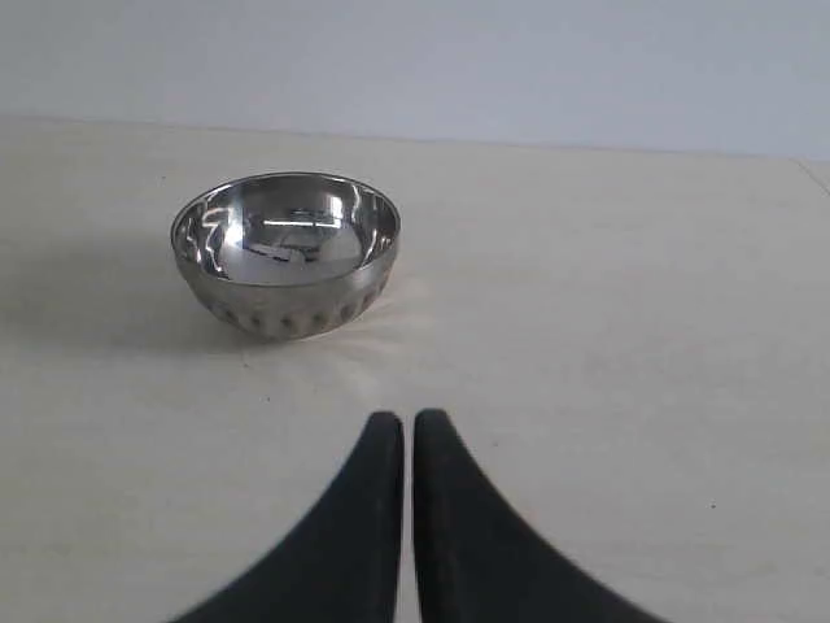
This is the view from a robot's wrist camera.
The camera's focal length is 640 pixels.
Query: Does the ribbed steel bowl measure less than 7 centimetres from side to side?
Result: no
Query: i need the depth for the ribbed steel bowl
Result: It's roughly 43.2 centimetres from the lens.
